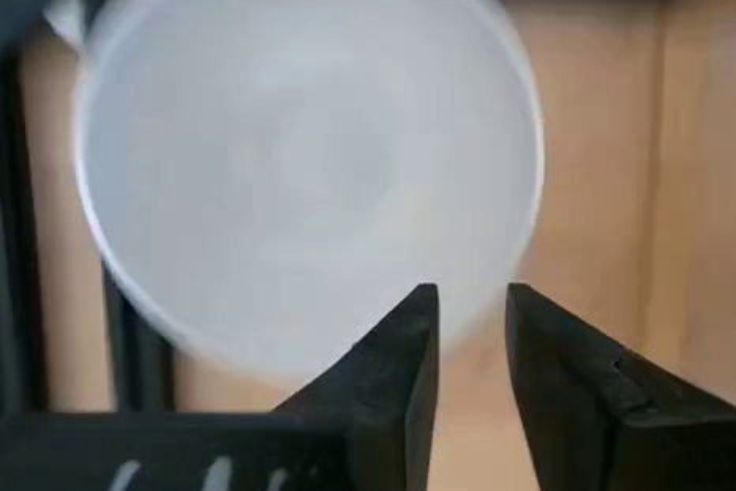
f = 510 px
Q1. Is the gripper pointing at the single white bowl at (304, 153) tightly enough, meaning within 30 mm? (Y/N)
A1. N

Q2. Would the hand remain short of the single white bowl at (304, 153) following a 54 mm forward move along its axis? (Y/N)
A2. Y

